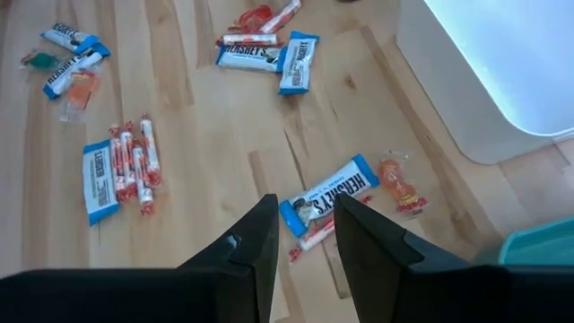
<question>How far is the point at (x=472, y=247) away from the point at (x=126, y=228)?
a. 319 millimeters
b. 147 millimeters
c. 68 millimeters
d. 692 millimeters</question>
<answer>a</answer>
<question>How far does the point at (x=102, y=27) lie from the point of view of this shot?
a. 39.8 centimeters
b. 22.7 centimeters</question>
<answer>a</answer>
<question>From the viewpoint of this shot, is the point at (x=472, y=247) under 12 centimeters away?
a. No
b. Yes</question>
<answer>a</answer>
